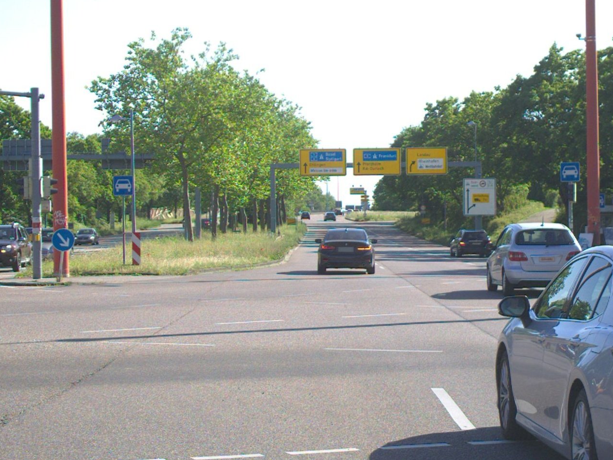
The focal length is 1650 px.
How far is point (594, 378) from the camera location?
29.9ft

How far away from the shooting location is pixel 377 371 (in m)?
17.5

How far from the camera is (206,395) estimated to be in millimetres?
14988

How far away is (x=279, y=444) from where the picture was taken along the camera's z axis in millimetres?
11930

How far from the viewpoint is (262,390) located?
610 inches

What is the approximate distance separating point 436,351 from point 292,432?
787cm

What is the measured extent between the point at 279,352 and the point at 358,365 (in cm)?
199

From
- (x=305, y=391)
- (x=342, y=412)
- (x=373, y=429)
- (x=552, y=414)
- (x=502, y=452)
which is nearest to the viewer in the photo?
(x=552, y=414)

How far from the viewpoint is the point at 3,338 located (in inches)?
870

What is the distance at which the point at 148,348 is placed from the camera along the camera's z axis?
2037 centimetres

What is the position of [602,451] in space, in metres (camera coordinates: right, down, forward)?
(1.61, 1.19, 8.96)

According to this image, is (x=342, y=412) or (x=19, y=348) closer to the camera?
(x=342, y=412)

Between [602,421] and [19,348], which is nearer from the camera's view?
[602,421]

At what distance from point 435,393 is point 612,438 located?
6428 millimetres

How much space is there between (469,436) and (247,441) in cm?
165

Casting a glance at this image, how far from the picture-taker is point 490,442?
11970mm

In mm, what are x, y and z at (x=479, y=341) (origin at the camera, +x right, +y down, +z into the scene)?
(2238, 1434, 21419)

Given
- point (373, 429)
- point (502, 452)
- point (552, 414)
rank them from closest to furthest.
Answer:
point (552, 414), point (502, 452), point (373, 429)

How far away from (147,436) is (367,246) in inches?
1533

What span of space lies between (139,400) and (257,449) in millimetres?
2993

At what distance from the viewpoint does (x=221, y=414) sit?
13.5m

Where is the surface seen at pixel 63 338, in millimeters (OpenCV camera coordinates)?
(-3249, 1436, 22021)

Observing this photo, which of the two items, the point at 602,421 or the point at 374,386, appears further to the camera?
the point at 374,386
